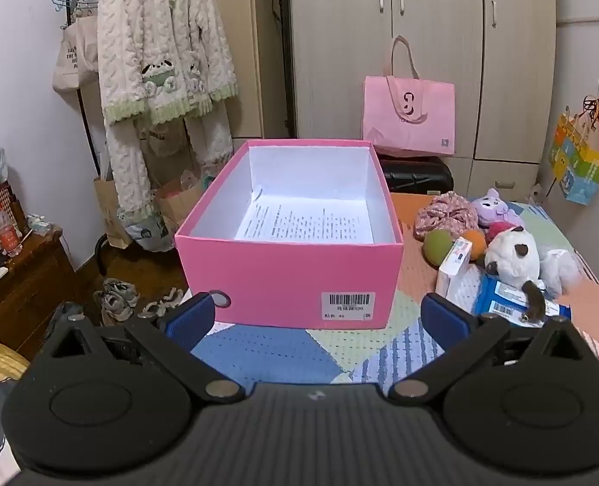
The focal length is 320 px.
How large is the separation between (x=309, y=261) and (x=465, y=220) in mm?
280

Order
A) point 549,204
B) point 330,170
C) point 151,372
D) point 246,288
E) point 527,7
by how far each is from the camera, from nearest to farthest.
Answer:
point 151,372, point 246,288, point 330,170, point 527,7, point 549,204

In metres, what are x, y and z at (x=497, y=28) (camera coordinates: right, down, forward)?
(0.722, -0.777, 0.813)

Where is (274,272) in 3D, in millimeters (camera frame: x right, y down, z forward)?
(-22, 26, 288)

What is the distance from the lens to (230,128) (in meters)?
1.32

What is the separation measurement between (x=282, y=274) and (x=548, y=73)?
1343mm

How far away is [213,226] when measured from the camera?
1.238 feet

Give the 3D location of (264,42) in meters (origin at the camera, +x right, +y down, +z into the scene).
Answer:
(-0.154, -0.822, 1.141)

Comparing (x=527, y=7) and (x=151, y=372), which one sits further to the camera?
(x=527, y=7)

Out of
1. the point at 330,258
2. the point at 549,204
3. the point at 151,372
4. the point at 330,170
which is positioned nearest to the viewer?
the point at 151,372

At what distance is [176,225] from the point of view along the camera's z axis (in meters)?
1.16

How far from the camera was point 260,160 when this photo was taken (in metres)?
0.53

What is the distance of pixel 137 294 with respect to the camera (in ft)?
4.20

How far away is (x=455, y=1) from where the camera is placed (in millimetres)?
793

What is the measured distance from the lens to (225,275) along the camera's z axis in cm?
29.8

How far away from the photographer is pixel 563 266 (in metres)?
0.30

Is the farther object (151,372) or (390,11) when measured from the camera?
(390,11)

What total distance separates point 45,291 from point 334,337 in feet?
3.25

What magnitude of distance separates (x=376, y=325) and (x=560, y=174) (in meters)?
0.98

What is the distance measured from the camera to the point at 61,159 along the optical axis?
1.12m

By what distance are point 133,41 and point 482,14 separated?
3.835 feet

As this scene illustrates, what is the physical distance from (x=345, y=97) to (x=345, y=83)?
5.2 cm

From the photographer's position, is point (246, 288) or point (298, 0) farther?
point (298, 0)
